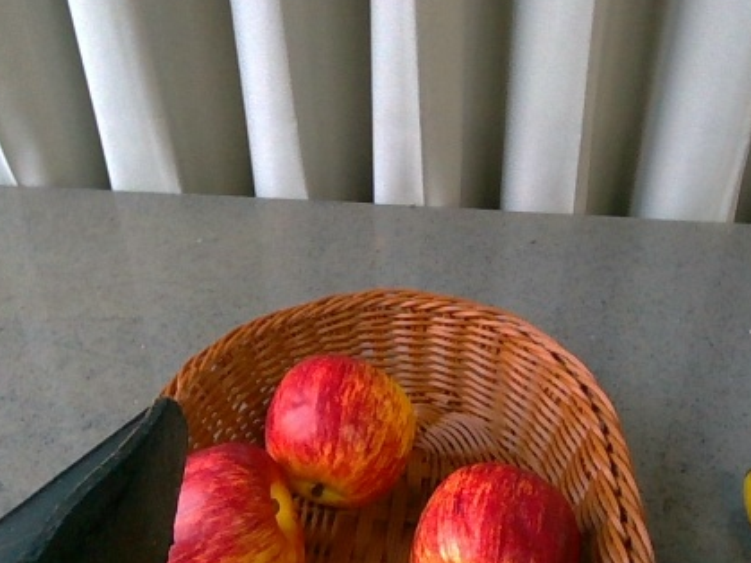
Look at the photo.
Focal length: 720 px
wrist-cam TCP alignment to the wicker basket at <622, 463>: 88 millimeters to the right; 160 millimeters down.
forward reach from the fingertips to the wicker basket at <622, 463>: 153 millimeters.
